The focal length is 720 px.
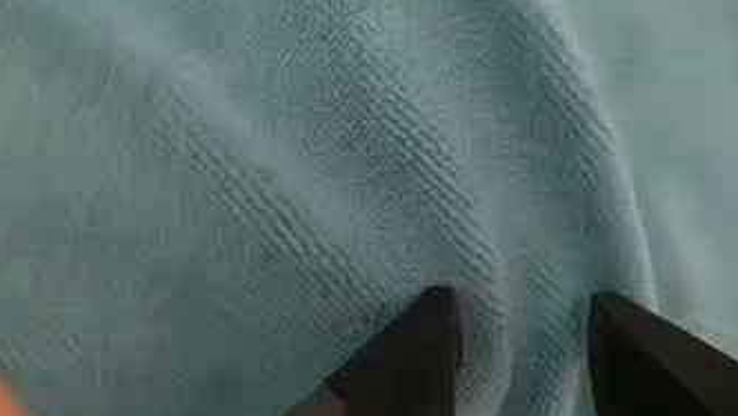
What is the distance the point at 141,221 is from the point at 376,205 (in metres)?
0.032

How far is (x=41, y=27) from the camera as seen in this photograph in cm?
10.2

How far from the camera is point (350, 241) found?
10.2 cm

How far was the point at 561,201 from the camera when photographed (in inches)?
4.18

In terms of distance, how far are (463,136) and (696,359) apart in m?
0.045

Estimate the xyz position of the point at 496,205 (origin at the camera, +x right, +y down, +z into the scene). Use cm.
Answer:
(1.9, 0.0, 10.5)

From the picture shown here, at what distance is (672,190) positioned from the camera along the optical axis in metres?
0.114

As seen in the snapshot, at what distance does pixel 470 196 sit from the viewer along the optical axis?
0.339 ft

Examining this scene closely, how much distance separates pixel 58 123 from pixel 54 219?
0.013 m

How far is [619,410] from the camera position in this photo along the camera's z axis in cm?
8.8

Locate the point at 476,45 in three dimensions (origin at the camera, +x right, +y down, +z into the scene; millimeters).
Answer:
(16, -24, 106)

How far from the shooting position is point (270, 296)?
10.3 centimetres

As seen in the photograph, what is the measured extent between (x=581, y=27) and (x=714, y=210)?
0.039 meters

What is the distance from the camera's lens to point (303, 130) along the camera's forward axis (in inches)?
4.11

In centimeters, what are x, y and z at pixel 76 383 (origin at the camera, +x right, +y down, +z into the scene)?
(-3.9, 2.4, 10.3)

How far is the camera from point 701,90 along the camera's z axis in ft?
0.382

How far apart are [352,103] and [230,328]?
36 mm
